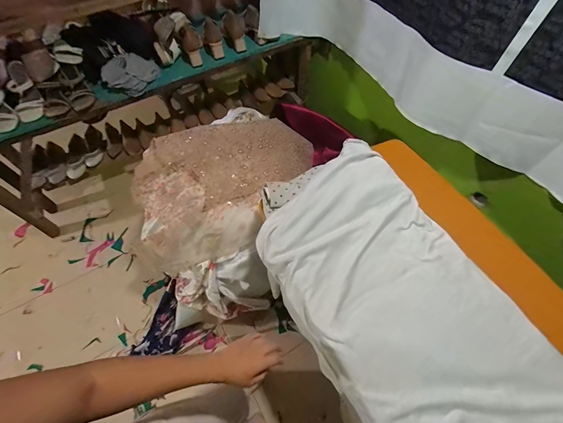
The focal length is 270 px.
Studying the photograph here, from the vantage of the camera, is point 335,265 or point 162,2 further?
point 162,2

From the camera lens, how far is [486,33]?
69.4 cm

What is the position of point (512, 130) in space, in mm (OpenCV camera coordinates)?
(688, -241, 807)

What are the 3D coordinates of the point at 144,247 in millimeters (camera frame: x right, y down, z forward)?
(-465, 123, 918)

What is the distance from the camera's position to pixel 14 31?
3.175ft

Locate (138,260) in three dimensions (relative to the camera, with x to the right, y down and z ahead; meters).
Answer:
(-0.752, 0.259, 1.422)

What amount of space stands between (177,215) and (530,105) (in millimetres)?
1064

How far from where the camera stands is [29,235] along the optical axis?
1481 millimetres

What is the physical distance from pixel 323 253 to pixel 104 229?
4.586ft

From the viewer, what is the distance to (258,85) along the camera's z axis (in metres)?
1.672

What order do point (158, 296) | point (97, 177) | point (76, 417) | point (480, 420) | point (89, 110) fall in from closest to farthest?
point (76, 417), point (480, 420), point (89, 110), point (158, 296), point (97, 177)

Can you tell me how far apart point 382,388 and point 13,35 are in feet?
5.141

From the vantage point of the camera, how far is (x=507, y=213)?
97.3 cm

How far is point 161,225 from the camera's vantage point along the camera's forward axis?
0.862m

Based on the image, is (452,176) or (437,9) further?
(452,176)

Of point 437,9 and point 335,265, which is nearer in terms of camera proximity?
point 335,265

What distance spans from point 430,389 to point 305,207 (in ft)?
1.332

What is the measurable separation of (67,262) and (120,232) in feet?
0.927

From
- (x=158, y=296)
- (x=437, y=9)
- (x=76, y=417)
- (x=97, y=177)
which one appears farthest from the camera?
(x=97, y=177)

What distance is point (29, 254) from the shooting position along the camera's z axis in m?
1.433

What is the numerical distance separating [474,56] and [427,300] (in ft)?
2.198

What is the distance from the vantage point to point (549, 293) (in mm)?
613

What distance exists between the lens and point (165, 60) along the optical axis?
113.8 centimetres
